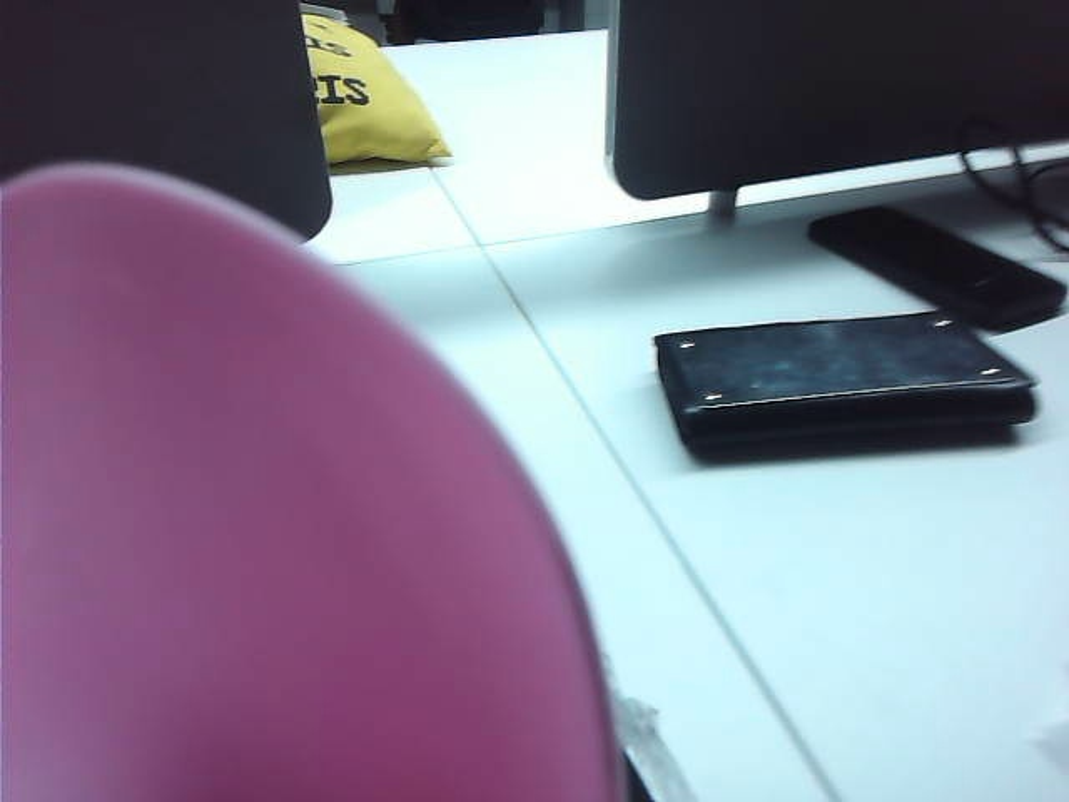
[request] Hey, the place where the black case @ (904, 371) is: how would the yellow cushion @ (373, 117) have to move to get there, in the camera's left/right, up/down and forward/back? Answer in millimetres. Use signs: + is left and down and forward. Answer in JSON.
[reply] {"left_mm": -327, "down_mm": 237, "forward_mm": -308}
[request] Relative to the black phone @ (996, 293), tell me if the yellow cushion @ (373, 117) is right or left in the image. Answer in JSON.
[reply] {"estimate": "left"}
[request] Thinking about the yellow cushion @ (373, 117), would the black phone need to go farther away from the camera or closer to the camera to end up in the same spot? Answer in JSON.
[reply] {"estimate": "farther"}
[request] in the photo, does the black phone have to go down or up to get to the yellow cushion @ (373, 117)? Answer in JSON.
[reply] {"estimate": "up"}
